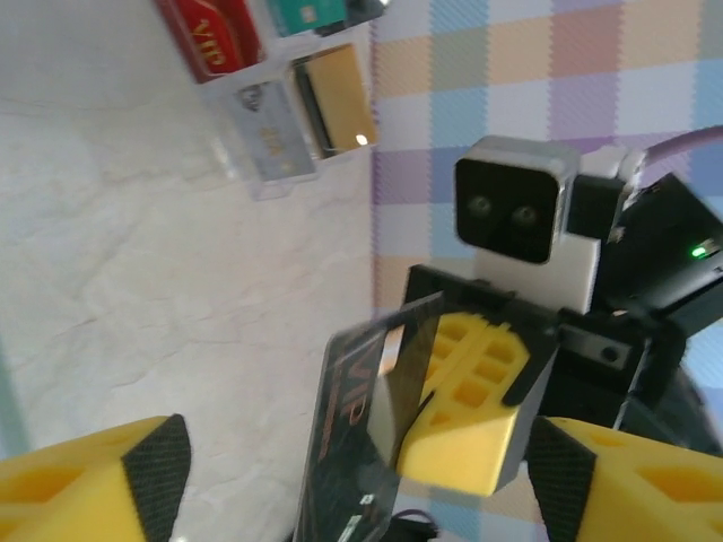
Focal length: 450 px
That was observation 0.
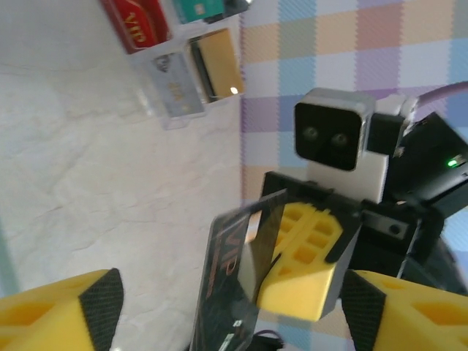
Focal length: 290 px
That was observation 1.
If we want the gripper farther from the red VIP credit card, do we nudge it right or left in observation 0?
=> right
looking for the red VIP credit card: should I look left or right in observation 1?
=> left
